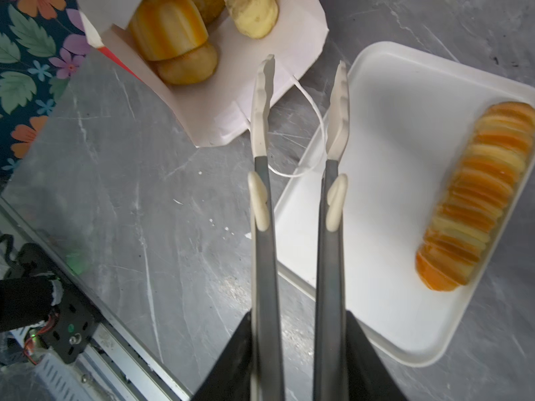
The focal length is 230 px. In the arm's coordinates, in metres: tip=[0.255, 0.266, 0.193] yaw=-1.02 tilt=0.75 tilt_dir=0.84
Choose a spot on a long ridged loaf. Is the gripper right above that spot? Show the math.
Long ridged loaf: pixel (479, 194)
Where the gripper would land: (294, 322)
Error right in the picture ≈ 0.144 m
Error up in the picture ≈ 0.077 m
Picture right, in the arm's axes = (cos(yaw), sin(yaw)) = (cos(-1.02), sin(-1.02)) = (0.523, -0.852)
Picture up, in the arm's axes = (-sin(yaw), cos(yaw)) = (0.852, 0.523)
Move = error right * picture right + error up * picture up = 0.144 * (0.523, -0.852) + 0.077 * (0.852, 0.523) = (0.141, -0.082) m
Target = tip + move = (0.255, 0.266) + (0.141, -0.082) = (0.396, 0.184) m
Distance to move = sqrt(0.141^2 + (-0.082)^2) = 0.163 m
Lined up (within 0.02 m)? 0.163 >= 0.02, so no
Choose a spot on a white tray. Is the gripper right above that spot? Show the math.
White tray: pixel (395, 174)
Where the gripper would land: (294, 322)
Error right in the picture ≈ 0.077 m
Error up in the picture ≈ 0.111 m
Picture right, in the arm's axes = (cos(yaw), sin(yaw)) = (cos(-1.02), sin(-1.02)) = (0.523, -0.852)
Picture up, in the arm's axes = (-sin(yaw), cos(yaw)) = (0.852, 0.523)
Move = error right * picture right + error up * picture up = 0.077 * (0.523, -0.852) + 0.111 * (0.852, 0.523) = (0.135, -0.008) m
Target = tip + move = (0.255, 0.266) + (0.135, -0.008) = (0.390, 0.258) m
Distance to move = sqrt(0.135^2 + (-0.008)^2) = 0.135 m
Lined up (within 0.02 m)? 0.135 >= 0.02, so no
